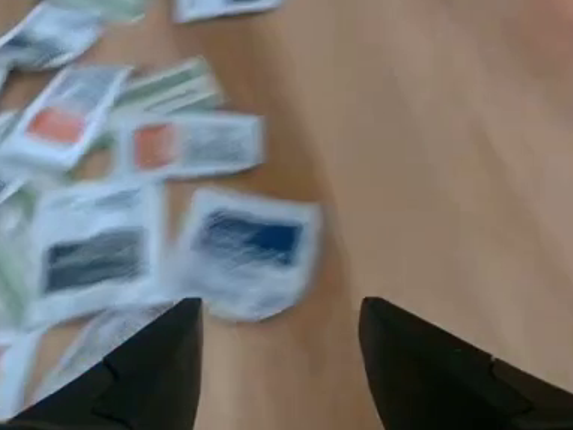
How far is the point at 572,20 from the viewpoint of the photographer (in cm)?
24.3

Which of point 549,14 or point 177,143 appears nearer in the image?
point 177,143

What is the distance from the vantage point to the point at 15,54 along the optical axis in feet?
0.748

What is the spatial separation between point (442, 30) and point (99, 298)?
197 mm

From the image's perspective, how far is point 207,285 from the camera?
0.168 m

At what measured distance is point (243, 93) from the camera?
21.8 centimetres

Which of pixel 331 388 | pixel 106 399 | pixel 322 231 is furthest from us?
pixel 322 231

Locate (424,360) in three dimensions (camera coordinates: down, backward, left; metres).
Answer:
(0.023, -0.077, -0.021)

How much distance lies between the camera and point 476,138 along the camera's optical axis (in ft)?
0.671

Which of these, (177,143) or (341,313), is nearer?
(341,313)

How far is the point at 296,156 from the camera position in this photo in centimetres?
19.9

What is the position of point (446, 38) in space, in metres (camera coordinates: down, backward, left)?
(-0.083, -0.237, -0.074)

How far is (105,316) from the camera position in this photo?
0.523 ft

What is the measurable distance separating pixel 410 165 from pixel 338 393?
0.094 m

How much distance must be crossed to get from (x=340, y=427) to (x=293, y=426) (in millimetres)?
14

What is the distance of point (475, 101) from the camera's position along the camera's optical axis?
21.6 centimetres

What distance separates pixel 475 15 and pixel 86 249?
0.690ft
